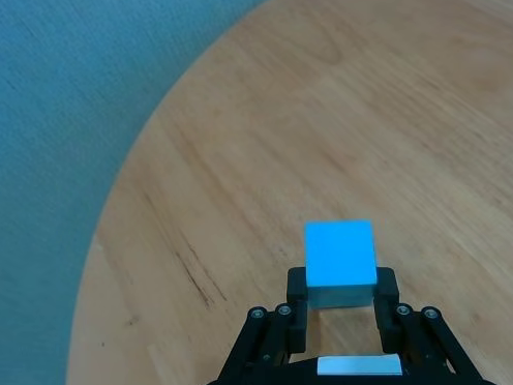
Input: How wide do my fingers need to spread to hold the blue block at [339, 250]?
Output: 2.8 centimeters.
